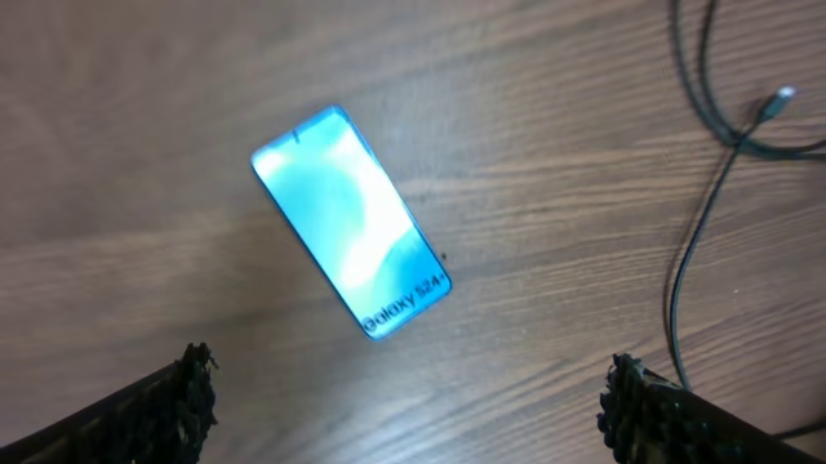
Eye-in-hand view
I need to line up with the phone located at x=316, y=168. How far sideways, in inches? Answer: 2.6 to the left
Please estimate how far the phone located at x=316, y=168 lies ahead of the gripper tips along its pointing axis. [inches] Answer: 8.3
